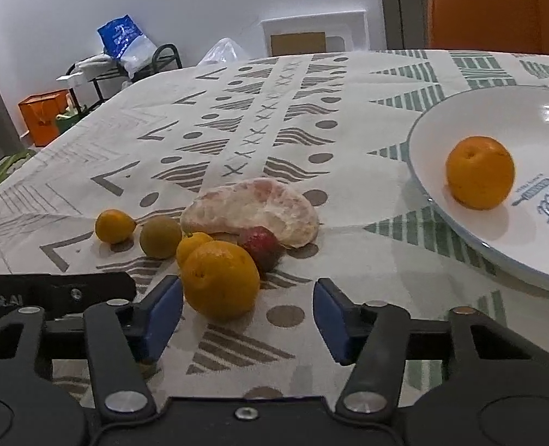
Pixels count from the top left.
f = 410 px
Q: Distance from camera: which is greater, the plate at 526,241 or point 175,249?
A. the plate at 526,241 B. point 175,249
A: B.
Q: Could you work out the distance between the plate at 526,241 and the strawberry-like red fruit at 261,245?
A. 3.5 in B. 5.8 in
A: B.
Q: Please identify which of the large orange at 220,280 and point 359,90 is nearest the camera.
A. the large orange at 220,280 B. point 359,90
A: A.
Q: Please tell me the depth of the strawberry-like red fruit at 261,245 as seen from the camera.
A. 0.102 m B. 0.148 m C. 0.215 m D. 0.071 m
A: C.
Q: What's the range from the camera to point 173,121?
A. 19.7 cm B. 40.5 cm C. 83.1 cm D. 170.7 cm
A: B.
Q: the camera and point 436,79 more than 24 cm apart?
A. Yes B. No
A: A.
